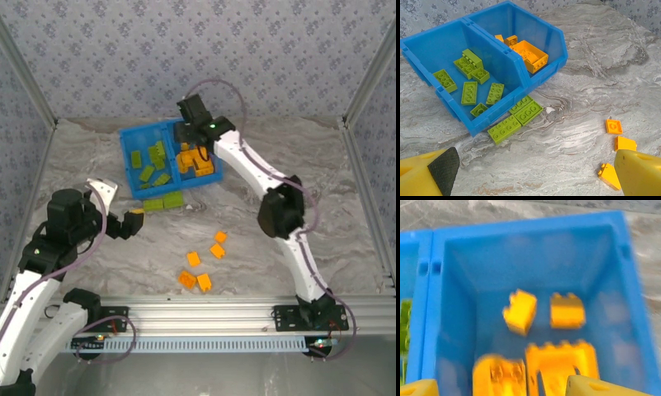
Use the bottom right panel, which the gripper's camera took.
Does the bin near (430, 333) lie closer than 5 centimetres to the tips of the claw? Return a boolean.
False
